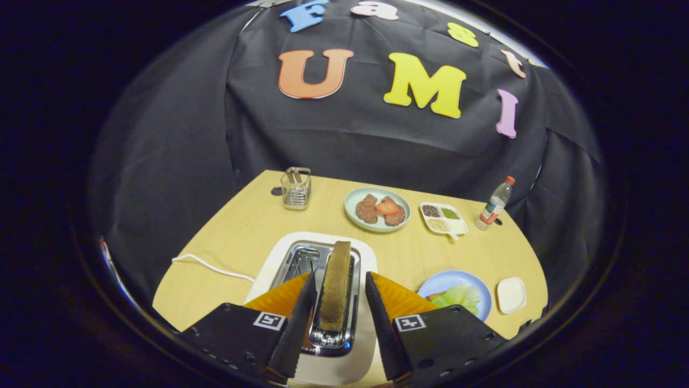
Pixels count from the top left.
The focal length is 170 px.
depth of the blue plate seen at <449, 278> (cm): 29
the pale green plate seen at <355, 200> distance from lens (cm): 54
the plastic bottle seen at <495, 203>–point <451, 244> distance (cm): 24
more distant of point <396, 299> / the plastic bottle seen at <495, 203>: plastic bottle seen at <495, 203>
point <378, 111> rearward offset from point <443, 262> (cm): 26
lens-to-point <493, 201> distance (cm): 43
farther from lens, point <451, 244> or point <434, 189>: point <434, 189>
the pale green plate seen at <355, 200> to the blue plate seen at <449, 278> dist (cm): 37
